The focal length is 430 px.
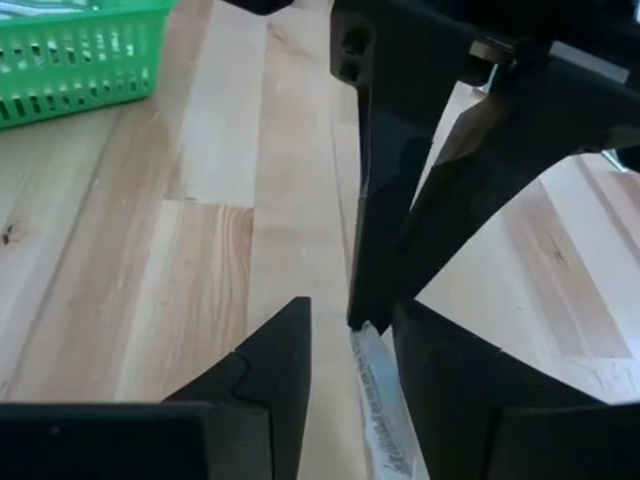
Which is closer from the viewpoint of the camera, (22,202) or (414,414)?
(414,414)

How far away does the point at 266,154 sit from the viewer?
9.66 inches

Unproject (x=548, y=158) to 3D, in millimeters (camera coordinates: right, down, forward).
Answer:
(50, -18, 95)

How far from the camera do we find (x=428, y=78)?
9.0 cm

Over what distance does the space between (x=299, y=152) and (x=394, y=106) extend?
0.528ft

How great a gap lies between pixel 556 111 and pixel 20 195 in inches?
8.45

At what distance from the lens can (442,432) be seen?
77mm

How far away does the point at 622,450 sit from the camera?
1.50 inches

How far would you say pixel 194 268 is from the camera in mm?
188

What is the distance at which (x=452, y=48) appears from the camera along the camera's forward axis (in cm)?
8.8

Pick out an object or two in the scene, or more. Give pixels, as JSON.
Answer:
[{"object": "packet", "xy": [374, 387]}]

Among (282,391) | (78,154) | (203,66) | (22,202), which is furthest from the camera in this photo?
(203,66)

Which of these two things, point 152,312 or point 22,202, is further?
point 22,202

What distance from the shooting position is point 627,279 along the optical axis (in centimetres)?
23.4

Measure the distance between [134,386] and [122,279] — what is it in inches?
1.85

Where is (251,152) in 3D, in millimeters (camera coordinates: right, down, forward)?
(-39, -49, 244)

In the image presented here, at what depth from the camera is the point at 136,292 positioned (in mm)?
175

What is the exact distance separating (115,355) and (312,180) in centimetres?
13.1
